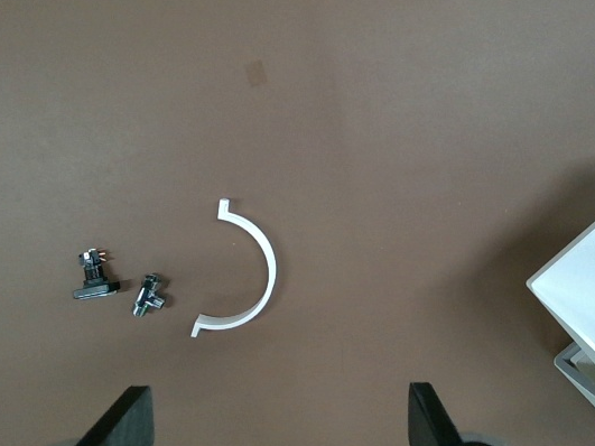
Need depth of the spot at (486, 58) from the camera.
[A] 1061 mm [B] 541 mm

[B] 541 mm

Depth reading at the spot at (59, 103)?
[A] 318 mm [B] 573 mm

[B] 573 mm

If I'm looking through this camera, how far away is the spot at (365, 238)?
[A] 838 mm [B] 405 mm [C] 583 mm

[C] 583 mm

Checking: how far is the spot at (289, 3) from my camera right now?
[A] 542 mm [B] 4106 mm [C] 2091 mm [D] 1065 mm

[A] 542 mm

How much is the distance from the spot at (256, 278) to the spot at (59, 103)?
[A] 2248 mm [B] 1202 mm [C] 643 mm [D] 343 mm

[D] 343 mm

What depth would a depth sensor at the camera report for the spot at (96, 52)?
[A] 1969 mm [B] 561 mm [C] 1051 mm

[B] 561 mm

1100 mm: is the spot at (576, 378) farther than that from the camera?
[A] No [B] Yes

[A] No

